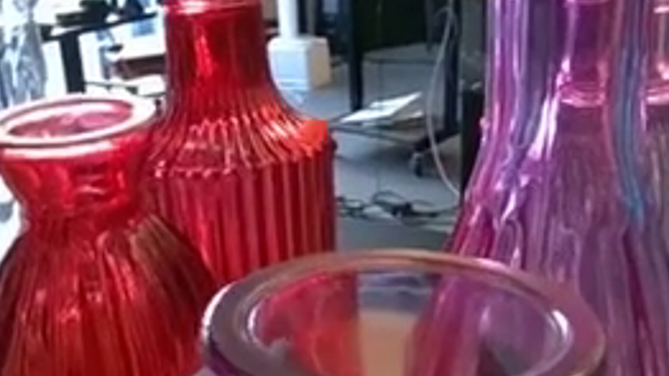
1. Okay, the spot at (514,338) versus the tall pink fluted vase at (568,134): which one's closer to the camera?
the spot at (514,338)
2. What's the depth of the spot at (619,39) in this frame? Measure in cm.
~12.0cm
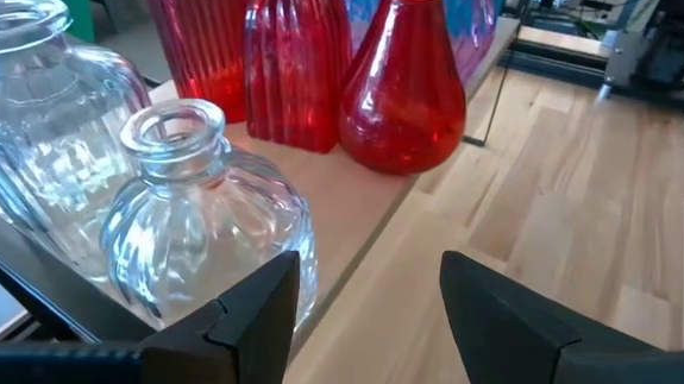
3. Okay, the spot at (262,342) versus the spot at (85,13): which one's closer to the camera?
the spot at (262,342)
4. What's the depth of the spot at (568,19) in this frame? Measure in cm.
~218.0cm
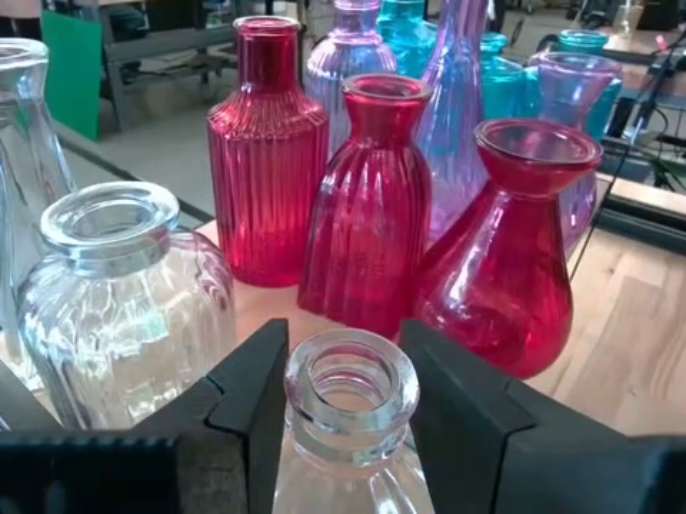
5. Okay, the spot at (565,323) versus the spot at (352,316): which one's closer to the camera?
the spot at (565,323)
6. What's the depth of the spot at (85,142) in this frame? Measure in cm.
~291.3cm
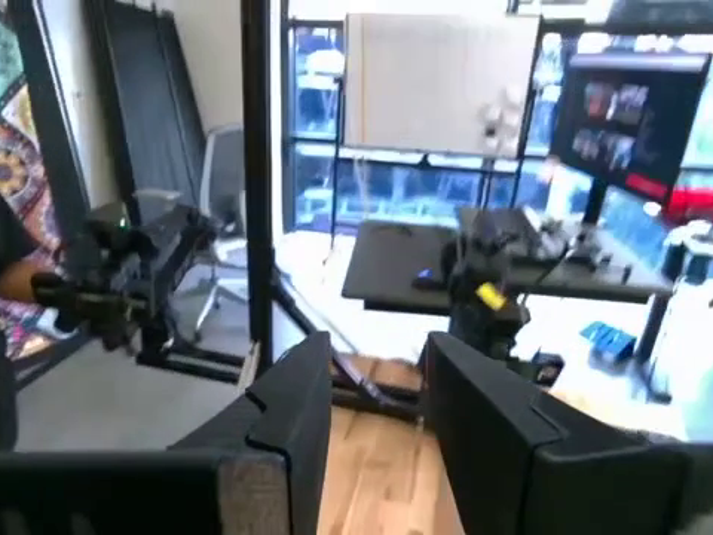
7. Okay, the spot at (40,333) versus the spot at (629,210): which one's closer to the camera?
the spot at (40,333)
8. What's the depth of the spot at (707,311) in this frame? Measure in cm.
~329.3cm
